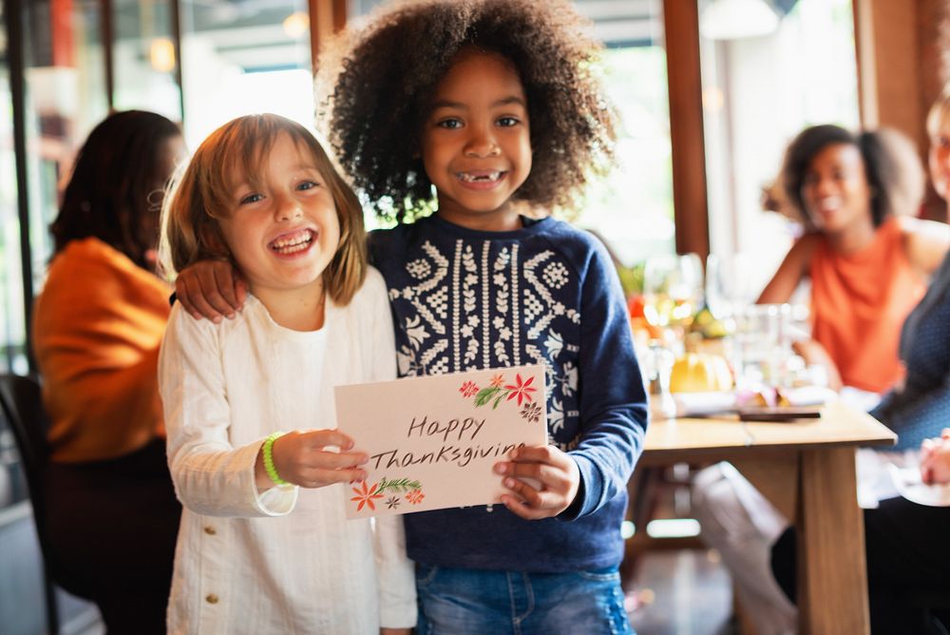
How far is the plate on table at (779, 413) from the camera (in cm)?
169.8
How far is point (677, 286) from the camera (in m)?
2.67
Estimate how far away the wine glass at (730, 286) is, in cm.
316.4
